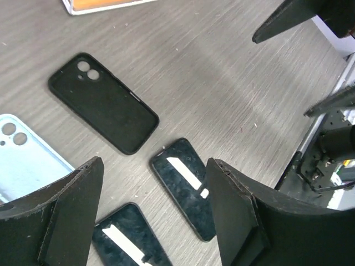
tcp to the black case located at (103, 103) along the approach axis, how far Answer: approximately 16.6cm
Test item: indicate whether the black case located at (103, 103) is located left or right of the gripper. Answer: left
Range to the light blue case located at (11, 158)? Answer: approximately 27.9cm
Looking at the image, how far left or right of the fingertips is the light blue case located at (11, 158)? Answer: left: 17.5cm
